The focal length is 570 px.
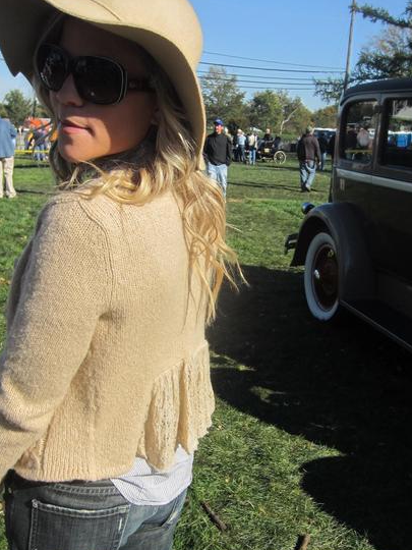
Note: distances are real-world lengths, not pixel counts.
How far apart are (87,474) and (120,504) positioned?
129 millimetres

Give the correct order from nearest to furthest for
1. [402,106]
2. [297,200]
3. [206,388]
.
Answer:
[206,388], [402,106], [297,200]

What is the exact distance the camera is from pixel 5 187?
13.1 meters

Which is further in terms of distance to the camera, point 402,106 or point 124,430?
point 402,106

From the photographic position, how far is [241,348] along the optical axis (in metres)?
4.93

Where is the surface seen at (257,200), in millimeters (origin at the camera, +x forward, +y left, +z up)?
(13563, -1231, 1773)

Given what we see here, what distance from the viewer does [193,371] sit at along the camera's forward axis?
4.19 feet

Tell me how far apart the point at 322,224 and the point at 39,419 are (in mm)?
5069

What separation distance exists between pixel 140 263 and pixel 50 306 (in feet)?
0.58

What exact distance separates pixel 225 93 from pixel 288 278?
72238mm

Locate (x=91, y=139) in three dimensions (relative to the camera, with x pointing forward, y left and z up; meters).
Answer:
(1.15, 0.23, 0.27)

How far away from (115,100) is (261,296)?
5.31m

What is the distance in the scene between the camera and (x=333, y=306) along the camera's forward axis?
5447 mm

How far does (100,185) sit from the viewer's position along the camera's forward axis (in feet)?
3.42

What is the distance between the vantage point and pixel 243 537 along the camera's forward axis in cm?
267

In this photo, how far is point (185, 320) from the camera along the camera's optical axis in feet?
4.05

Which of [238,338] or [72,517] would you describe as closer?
[72,517]

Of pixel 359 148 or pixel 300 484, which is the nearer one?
pixel 300 484

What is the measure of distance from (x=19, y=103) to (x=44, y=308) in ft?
252

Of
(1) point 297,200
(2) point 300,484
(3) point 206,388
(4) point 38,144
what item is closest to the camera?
(3) point 206,388

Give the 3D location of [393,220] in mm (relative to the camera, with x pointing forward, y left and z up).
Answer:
(4630, -1513, 439)

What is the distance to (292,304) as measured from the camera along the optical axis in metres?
6.22

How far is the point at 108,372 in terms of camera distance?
1.09 m
